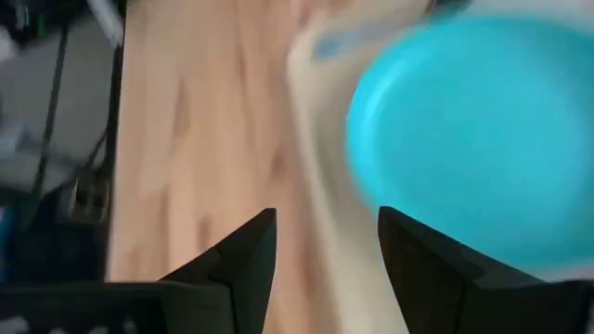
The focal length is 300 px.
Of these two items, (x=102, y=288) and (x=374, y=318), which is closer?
(x=102, y=288)

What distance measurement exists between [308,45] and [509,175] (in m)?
0.27

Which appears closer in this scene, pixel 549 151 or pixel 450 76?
pixel 549 151

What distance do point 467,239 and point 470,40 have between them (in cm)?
20.0

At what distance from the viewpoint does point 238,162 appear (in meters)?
0.37

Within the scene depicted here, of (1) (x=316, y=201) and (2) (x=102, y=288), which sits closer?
(2) (x=102, y=288)

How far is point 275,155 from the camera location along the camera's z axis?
356mm

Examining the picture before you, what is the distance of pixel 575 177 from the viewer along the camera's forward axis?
9.74 inches

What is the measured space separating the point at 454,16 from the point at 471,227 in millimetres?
208

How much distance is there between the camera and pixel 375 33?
365 millimetres

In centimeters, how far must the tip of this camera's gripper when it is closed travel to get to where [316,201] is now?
20.8

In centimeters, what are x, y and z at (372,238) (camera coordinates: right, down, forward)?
(6.6, 6.8, 28.8)

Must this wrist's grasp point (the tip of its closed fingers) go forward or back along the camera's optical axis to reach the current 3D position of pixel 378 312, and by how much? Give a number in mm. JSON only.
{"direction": "forward", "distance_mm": 157}

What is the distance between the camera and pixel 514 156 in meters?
0.27

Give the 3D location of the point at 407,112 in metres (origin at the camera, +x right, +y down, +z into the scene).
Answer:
(0.107, -0.057, 0.311)

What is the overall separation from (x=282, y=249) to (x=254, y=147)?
0.424 feet

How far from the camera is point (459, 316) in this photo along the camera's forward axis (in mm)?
61

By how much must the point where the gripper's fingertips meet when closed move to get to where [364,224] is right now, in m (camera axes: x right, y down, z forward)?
(0.048, 0.038, 0.185)

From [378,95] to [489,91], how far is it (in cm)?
10.6

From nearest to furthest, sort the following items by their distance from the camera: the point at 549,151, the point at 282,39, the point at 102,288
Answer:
the point at 102,288
the point at 549,151
the point at 282,39

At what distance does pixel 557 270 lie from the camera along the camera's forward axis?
0.772ft

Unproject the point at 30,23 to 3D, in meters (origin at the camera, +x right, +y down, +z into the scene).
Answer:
(-0.552, -0.289, 0.604)

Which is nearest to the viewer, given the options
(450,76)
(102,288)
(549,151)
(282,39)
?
(102,288)

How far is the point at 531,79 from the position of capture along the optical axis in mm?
284

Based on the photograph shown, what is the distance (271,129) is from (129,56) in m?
0.33

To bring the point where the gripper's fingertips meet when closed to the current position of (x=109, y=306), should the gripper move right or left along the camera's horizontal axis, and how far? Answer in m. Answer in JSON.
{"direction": "left", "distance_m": 0.033}

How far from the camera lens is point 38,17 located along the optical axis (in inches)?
23.84
